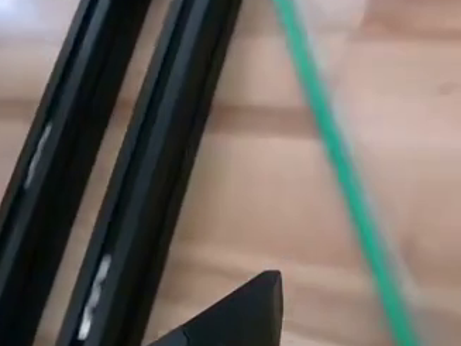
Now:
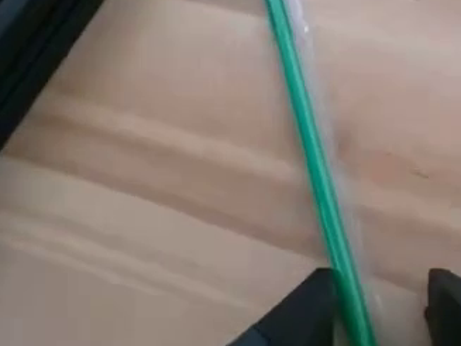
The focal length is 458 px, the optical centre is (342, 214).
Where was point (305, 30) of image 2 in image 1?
[356, 147]
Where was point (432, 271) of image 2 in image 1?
on the gripper
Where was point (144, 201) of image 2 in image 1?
hidden
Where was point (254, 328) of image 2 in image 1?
on the gripper
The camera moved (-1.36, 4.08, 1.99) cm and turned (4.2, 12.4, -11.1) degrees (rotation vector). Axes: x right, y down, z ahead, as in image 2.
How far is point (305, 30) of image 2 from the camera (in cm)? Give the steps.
Match in image 1: (356, 147)
Lens distortion: small
With the camera's turn undone = (356, 147) rotated by (-4.2, -12.4, 11.1) degrees = (266, 175)
Shift in y = 175 - 30 = 145 px
Pixels from centre = 175 - 214 = -39 px
Depth = (focal length * move down - pixels from centre * move ahead) / shift = (458 * 4.08 - (-39) * 1.99) / 145 = (1868.64 - (-77.61)) / 145 = 1946.25 / 145 = 13.4 cm
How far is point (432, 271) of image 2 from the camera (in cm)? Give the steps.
Match in image 1: it moves with the camera, so can't triangulate
Depth ≈ 10.6 cm
